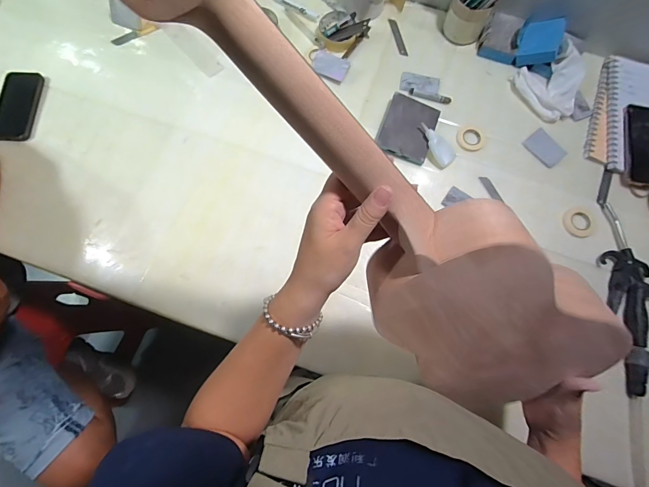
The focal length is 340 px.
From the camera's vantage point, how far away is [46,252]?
589mm

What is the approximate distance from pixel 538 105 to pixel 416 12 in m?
0.33

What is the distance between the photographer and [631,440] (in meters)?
0.49

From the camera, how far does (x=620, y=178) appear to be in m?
0.60

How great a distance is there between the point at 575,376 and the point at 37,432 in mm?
929

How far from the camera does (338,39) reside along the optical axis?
0.69 m

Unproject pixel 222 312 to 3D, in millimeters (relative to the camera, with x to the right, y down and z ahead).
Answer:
(-171, 116, 564)

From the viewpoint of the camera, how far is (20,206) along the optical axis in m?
0.60

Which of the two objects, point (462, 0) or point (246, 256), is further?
point (462, 0)

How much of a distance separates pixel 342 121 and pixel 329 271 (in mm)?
114

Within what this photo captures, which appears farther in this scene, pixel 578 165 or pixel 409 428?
pixel 578 165

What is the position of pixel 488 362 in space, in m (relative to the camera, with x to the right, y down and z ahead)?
(0.164, 0.119, 0.338)

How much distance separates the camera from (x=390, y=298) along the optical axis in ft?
0.95

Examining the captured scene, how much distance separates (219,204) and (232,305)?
0.18 metres

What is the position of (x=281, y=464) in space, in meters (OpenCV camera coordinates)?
(-0.027, 0.138, 0.212)

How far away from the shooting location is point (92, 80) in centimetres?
67.4

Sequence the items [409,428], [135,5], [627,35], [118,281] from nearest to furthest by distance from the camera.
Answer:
[135,5] → [409,428] → [118,281] → [627,35]

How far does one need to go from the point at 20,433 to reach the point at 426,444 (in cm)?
83.7

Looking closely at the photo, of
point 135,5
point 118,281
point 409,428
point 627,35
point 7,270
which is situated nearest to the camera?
point 135,5

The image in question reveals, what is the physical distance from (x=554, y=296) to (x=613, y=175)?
0.49 meters

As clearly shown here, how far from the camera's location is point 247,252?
58.5 cm

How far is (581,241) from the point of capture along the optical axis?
582mm

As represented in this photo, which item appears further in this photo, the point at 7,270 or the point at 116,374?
the point at 116,374
